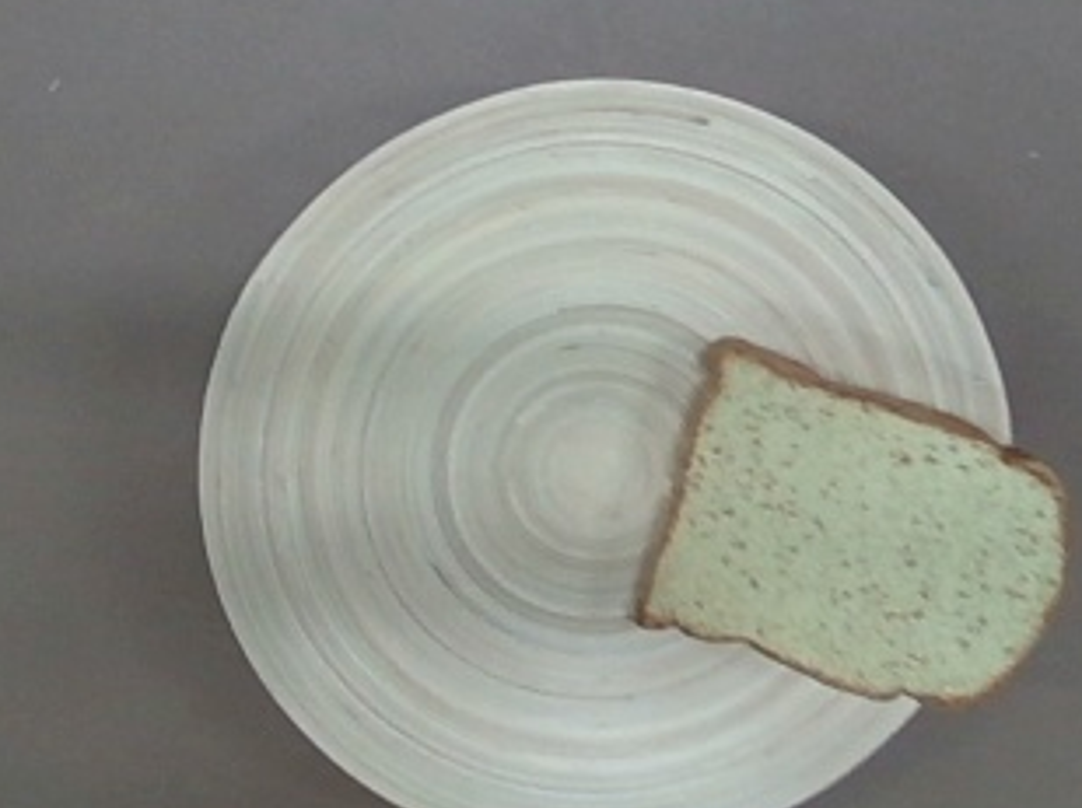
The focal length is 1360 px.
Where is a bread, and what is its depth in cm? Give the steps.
Location: (852, 536)
Endpoints: (682, 478), (1054, 600)
Span in the image = √((1054 − 682)² + (600 − 478)²) = 391 px
True span ≈ 13.9 cm
Depth = focal length × true span ÷ span in the image = 1360 × 13.9 ÷ 391 = 48.3 cm
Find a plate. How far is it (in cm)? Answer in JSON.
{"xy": [456, 376], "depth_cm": 51.8}
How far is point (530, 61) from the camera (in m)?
0.508
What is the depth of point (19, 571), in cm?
55.2
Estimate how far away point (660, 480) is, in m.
0.531
